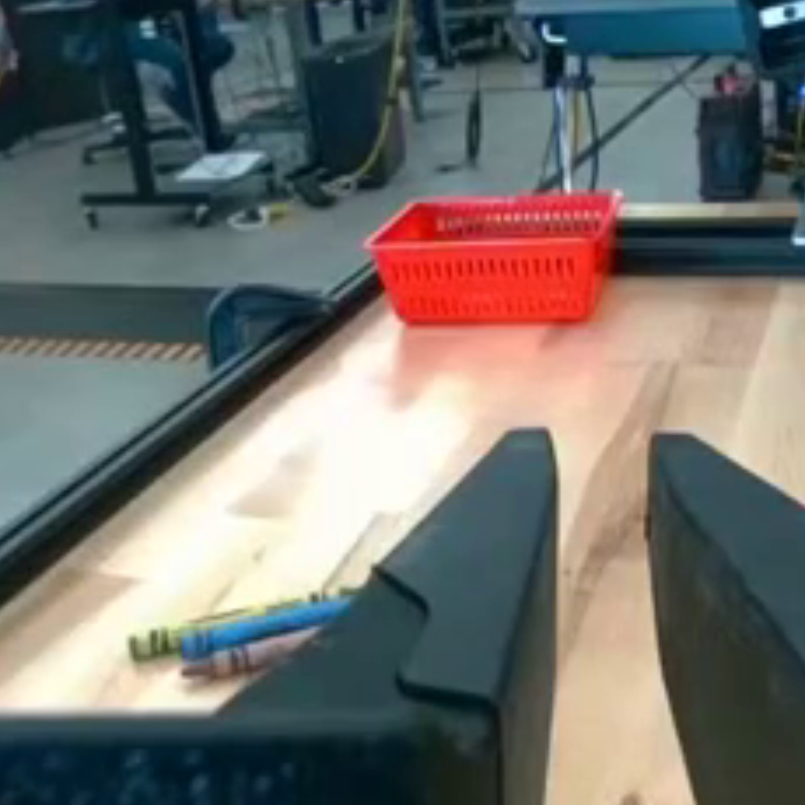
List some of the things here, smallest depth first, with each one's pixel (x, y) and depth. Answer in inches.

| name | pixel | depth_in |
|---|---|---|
| blue crayon | [197, 645] | 16.4 |
| red plastic basket | [449, 257] | 27.8 |

